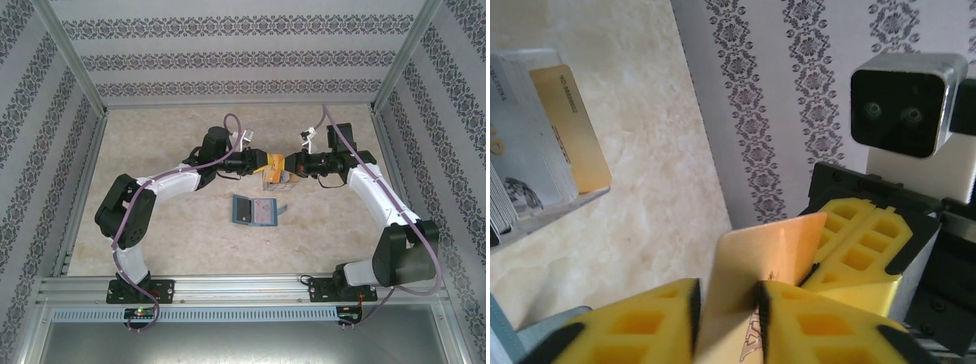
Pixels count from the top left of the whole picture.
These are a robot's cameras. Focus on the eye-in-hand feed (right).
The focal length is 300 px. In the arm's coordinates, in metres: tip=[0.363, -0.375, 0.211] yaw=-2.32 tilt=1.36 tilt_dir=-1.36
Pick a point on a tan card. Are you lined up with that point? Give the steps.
Tan card: pixel (771, 251)
Spot straight below the gripper: (730, 293)
Gap right in the image: about -0.006 m, after correcting for the viewing angle (in raw pixels, the point is right of the landing spot)
Gap up in the image: about 0.011 m
Image right, in the arm's axes = (cos(yaw), sin(yaw)) = (cos(-2.32), sin(-2.32)) = (-0.681, -0.732)
Image up, in the arm's axes = (-sin(yaw), cos(yaw)) = (0.732, -0.681)
Move = gap right * image right + gap up * image up = -0.006 * (-0.681, -0.732) + 0.011 * (0.732, -0.681) = (0.012, -0.003) m
Goal = tip + move = (0.363, -0.375) + (0.012, -0.003) = (0.375, -0.378) m
Distance to move = sqrt(0.012^2 + (-0.003)^2) = 0.012 m
Lined up (within 0.02 m)? 0.012 < 0.02, so yes
